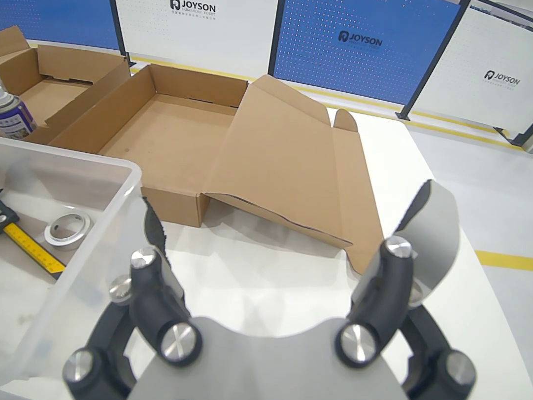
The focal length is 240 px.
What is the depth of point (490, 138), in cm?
239.7
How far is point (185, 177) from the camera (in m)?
0.368
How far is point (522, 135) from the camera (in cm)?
242.1
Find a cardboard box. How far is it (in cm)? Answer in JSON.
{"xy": [272, 158], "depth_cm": 36.0}
